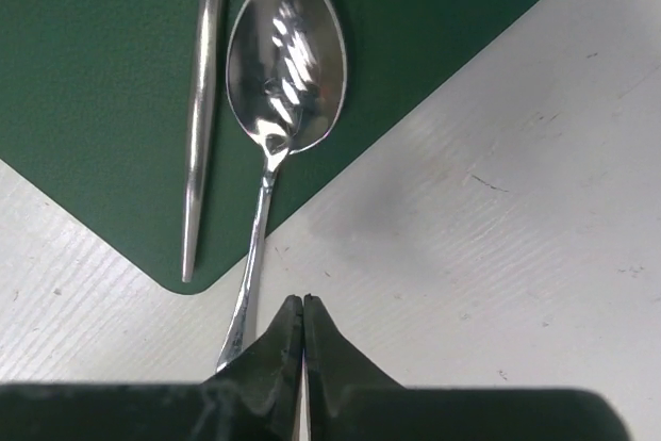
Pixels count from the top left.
1. how far do I still have to push forward to be even with the spoon @ 285,63
(Unit: cm)
about 4.9 centimeters
2. Which way, and how far, should the hand shift sideways to be centered on the spoon @ 285,63? (Unit: cm)
left: 0.5 centimeters
